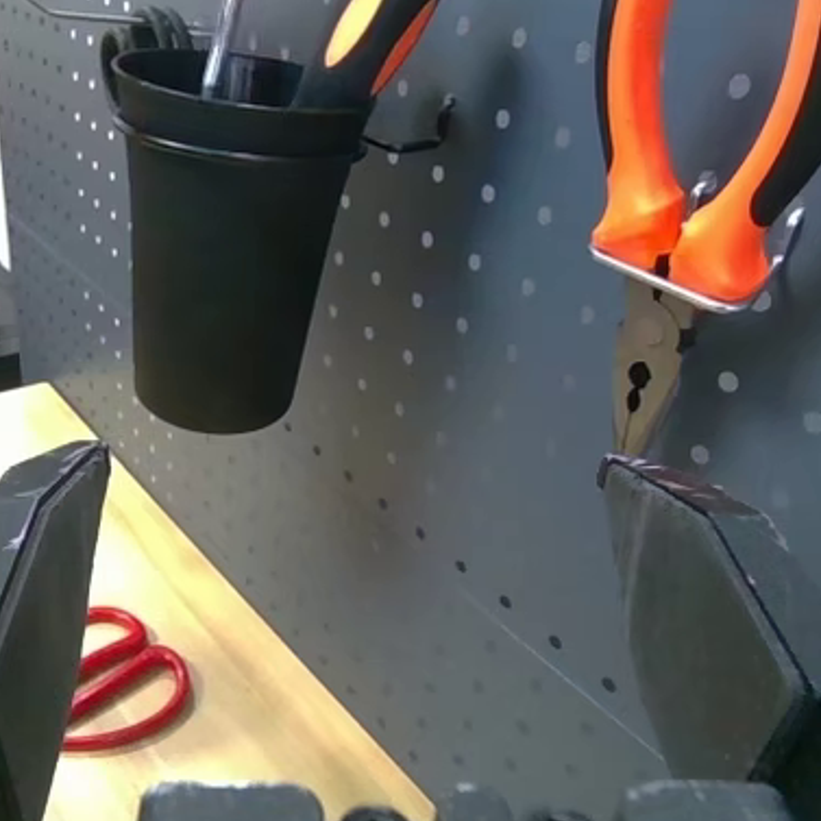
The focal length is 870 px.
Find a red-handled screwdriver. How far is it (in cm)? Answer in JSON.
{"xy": [377, 27], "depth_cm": 24.2}
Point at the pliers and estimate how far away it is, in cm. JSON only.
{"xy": [693, 255], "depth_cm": 19.9}
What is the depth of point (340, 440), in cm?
39.6
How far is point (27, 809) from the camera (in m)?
0.09
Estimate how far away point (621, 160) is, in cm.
20.6
